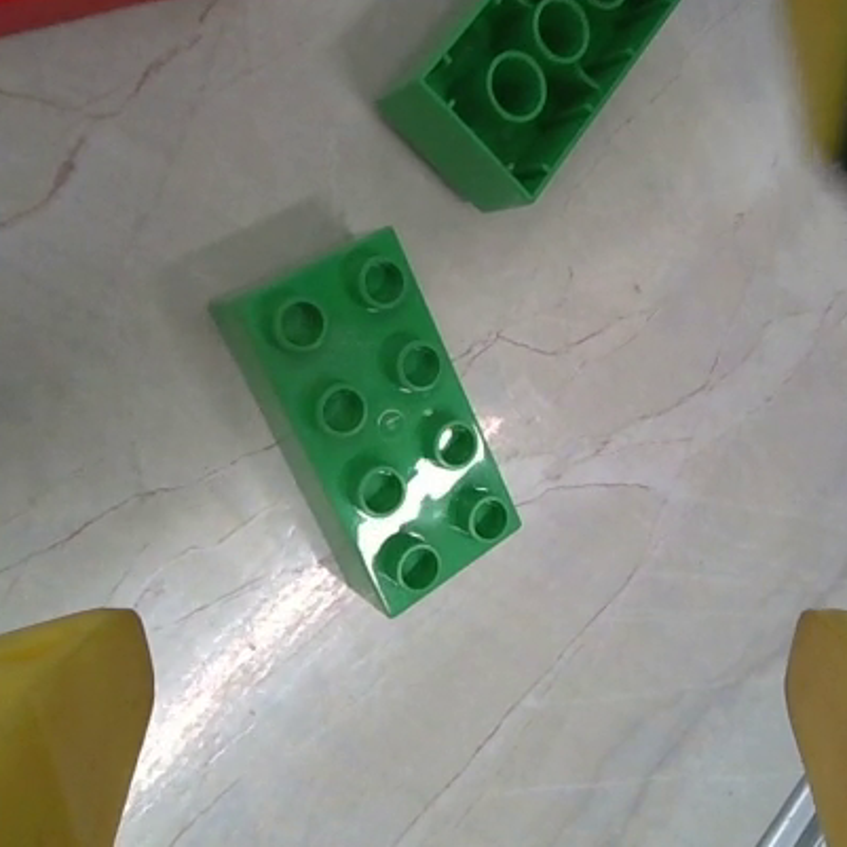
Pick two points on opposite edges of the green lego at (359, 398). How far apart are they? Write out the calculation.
True span: about 6.1 cm
Edges: (302, 269), (441, 582)
Span in the image = sqrt((441 - 302)^2 + (582 - 269)^2) = 342 px
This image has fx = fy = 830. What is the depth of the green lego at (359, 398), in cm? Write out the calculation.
Depth = focal length * true span / span in the image = 830 * 6.1 / 342 = 14.8 cm
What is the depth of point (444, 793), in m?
0.18
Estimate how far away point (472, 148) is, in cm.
15.0
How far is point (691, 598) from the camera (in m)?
0.21
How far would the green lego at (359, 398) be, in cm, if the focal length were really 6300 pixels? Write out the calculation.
Depth = focal length * true span / span in the image = 6300 * 6.1 / 342 = 112.4 cm
